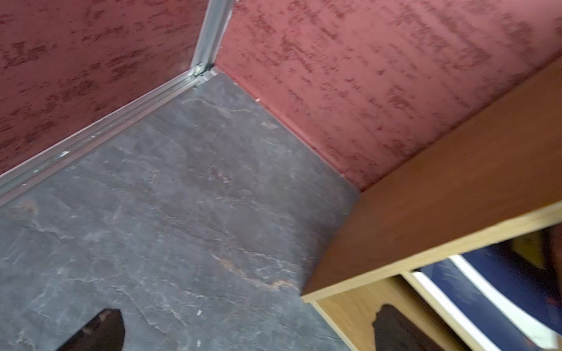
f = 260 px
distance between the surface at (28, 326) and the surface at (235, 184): 28.5 centimetres.
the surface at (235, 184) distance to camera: 42.2 centimetres.
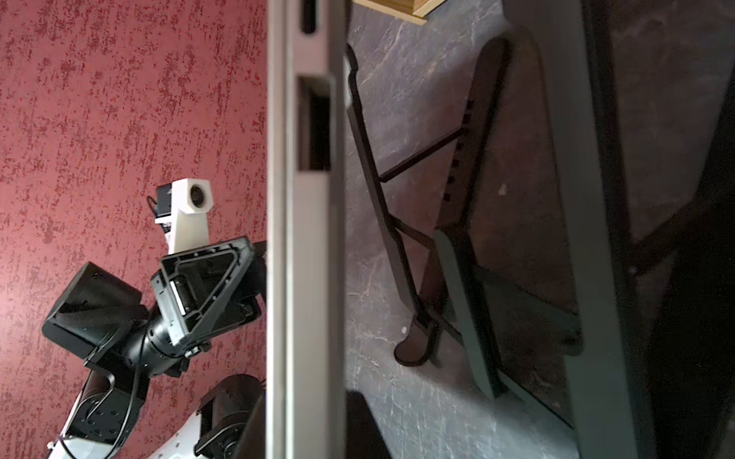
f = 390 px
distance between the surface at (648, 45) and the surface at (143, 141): 73.1 centimetres.
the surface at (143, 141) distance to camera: 67.0 centimetres.
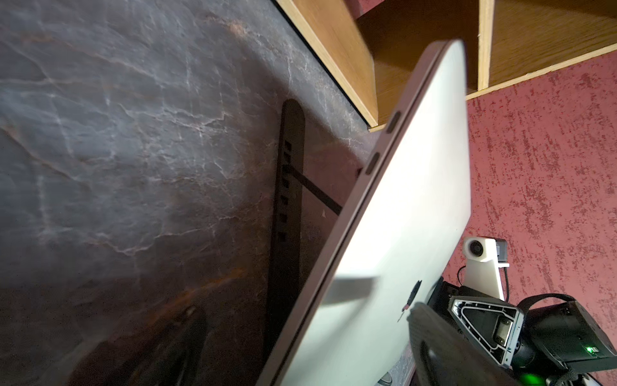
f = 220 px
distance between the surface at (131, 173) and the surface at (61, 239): 3.3 centimetres.
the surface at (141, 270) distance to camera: 9.7 centimetres.
